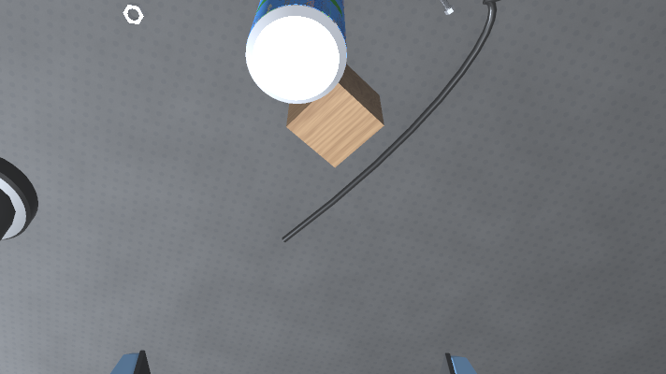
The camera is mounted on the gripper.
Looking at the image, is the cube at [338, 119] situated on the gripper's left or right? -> Right.
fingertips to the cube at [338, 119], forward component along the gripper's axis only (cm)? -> 27.9cm.
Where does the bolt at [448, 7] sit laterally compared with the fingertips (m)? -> 0.106m right.
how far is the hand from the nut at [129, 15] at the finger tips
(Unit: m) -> 0.355m.
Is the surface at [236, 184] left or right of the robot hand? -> Left.
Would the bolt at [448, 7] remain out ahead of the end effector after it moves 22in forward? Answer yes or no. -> No.
